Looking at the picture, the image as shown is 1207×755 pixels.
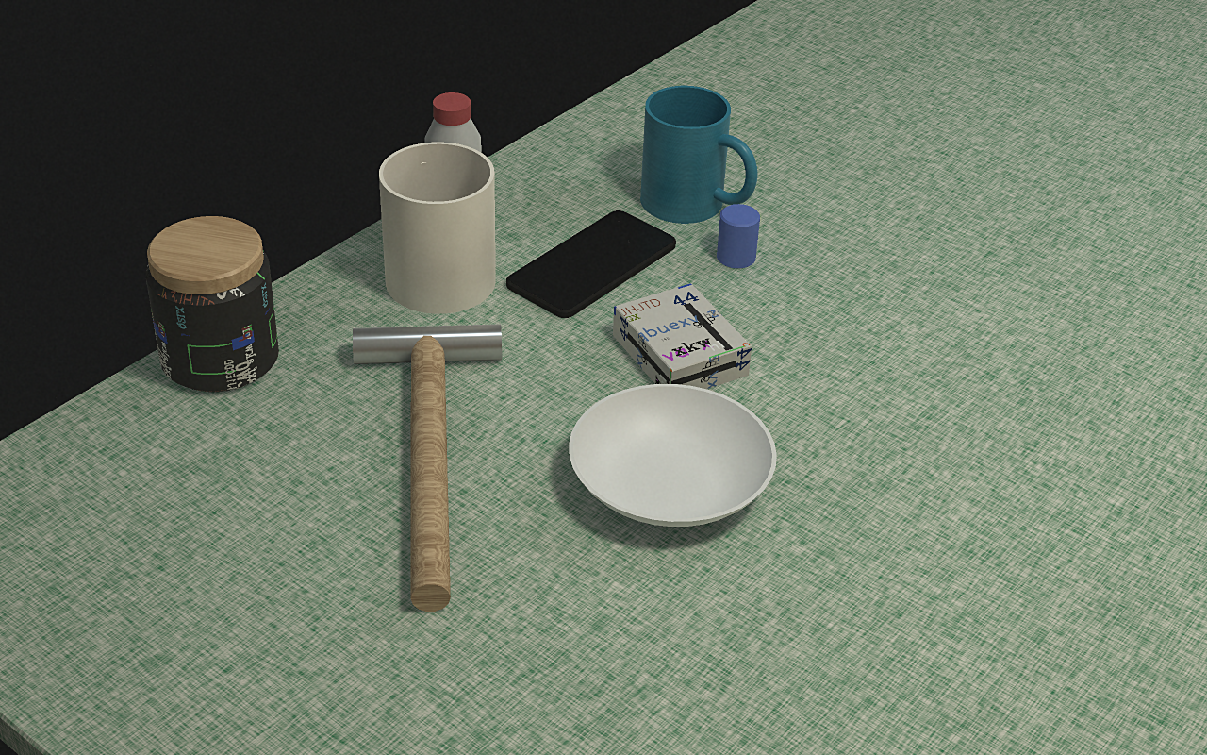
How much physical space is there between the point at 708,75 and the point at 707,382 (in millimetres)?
476

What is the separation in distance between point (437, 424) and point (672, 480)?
169mm

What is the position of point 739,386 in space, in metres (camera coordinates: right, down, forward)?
(0.102, 0.007, 1.281)

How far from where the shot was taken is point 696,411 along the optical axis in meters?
1.23

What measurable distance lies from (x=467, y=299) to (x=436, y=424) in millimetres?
168

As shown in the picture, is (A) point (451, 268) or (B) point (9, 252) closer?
(A) point (451, 268)

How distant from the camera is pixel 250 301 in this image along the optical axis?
3.998 ft

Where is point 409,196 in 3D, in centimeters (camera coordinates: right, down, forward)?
(-15.3, -14.3, 136.1)

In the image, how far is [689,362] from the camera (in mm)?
1254

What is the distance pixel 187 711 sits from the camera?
3.368 ft

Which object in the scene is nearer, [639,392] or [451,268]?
[639,392]

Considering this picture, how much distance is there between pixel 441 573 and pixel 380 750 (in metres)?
0.13

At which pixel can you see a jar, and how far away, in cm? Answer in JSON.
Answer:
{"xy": [211, 304], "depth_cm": 120.1}

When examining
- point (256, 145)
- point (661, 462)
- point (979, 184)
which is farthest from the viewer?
point (256, 145)

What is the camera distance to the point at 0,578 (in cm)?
110.6

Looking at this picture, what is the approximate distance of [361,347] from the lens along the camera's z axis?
1.27 metres

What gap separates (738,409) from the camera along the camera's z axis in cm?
121.5

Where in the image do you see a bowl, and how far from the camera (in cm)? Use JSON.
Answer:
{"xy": [672, 454], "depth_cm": 121.3}

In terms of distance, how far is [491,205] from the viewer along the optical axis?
1.31 m
